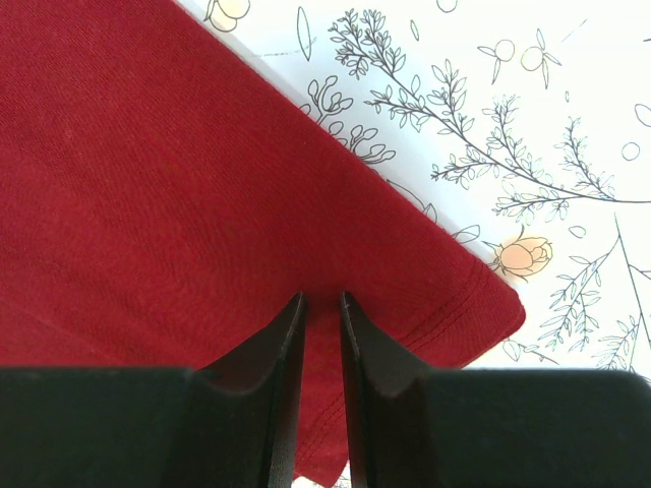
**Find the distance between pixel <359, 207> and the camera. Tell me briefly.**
Along the camera's viewing axis, pixel <359, 207> is 134mm out.

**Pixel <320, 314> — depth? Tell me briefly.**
The distance from the camera to pixel <320, 314> is 150mm.

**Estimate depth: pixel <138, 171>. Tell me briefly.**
Judging by eye, pixel <138, 171> is 128mm from the camera.

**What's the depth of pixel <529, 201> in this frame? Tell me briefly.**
Along the camera's viewing axis, pixel <529, 201> is 138mm out.

